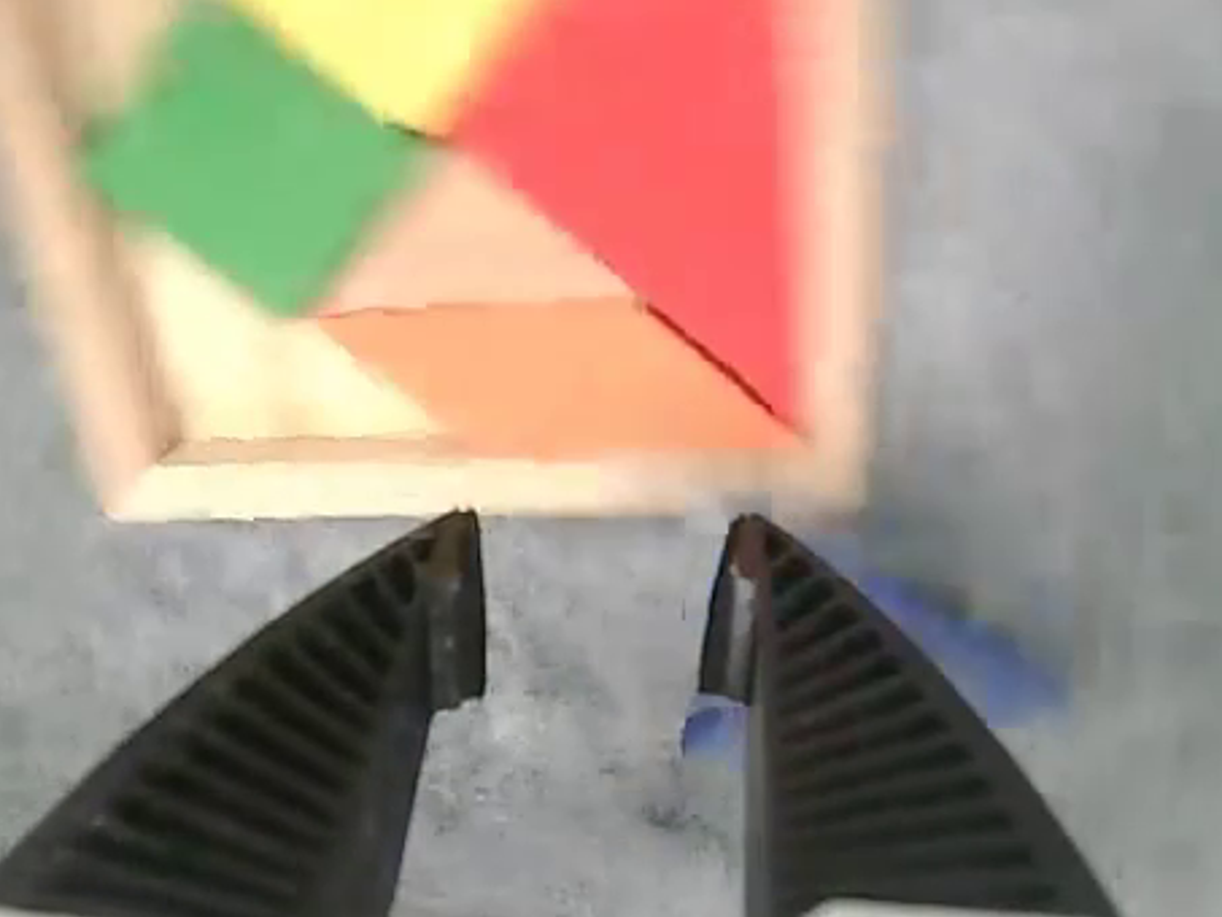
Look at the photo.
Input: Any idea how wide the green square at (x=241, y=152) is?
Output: The green square at (x=241, y=152): about 3.5 cm.
